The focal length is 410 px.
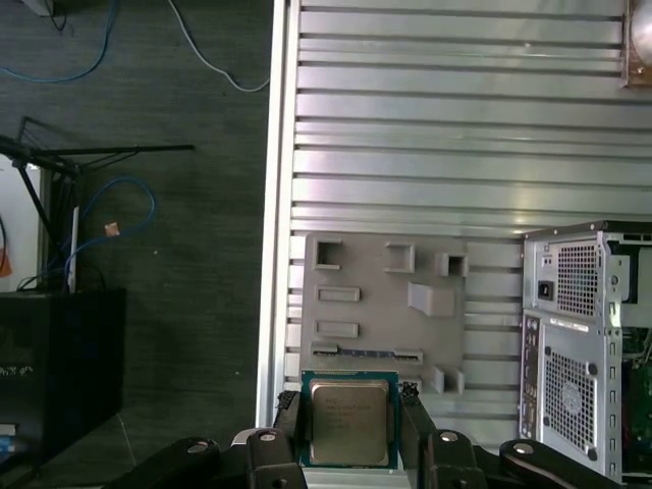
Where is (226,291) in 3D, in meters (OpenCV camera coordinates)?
(-0.341, 0.146, 1.407)

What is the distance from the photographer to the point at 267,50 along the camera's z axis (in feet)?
4.689

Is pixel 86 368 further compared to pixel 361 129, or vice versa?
pixel 86 368

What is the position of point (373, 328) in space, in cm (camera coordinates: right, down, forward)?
(6.6, 10.5, 54.3)

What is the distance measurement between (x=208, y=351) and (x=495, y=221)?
113.1cm

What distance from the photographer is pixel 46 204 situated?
1331 millimetres

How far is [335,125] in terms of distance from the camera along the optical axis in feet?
1.843

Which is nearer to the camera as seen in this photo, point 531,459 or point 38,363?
point 531,459

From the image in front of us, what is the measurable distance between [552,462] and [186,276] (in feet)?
4.667

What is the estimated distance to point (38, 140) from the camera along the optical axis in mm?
1454

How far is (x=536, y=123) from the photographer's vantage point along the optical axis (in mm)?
554

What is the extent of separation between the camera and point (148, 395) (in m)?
1.402

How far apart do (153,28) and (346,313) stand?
56.27 inches

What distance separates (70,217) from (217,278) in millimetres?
518

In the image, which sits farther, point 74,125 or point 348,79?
point 74,125

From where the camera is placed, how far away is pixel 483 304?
54.9cm

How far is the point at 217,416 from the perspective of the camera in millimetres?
1389
